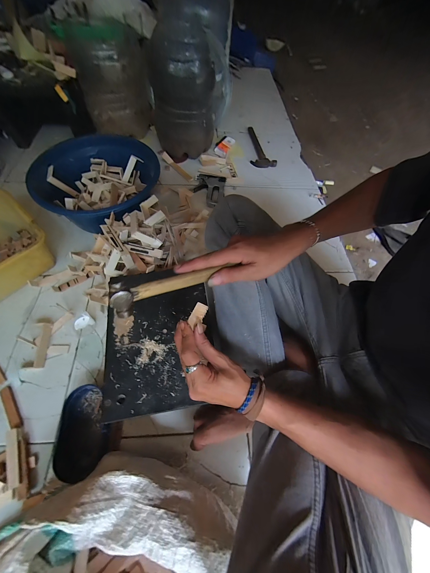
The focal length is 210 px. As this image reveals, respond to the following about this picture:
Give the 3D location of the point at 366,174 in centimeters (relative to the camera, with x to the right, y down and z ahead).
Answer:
(82.1, -61.0, 114.8)

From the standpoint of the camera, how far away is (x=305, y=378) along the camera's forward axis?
37.8cm

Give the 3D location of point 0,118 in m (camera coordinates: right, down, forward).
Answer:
(-0.752, -0.590, 0.741)

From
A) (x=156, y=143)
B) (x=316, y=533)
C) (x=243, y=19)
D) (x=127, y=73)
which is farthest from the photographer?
(x=243, y=19)

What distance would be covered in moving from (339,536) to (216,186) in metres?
0.852

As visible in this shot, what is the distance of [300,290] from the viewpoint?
42.6 centimetres

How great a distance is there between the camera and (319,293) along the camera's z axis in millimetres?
432

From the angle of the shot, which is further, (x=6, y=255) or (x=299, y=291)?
(x=6, y=255)

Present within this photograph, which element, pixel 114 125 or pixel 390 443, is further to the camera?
pixel 114 125

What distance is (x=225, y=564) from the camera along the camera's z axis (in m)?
0.283

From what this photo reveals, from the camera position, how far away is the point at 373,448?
261 mm

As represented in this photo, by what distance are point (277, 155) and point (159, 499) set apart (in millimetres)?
1108

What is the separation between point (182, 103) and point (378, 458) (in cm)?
92.3

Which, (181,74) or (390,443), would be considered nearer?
(390,443)

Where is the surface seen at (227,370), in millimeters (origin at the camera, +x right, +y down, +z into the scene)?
(19, 121, 304)

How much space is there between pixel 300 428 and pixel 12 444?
1.797 feet

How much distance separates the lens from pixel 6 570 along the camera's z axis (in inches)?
10.58

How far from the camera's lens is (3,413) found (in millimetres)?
450

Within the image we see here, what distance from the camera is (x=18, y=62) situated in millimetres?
680

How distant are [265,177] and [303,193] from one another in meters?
0.165

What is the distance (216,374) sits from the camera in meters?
0.294

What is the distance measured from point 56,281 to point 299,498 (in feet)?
2.261

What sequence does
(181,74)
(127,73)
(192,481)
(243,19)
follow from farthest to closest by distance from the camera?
(243,19), (127,73), (181,74), (192,481)
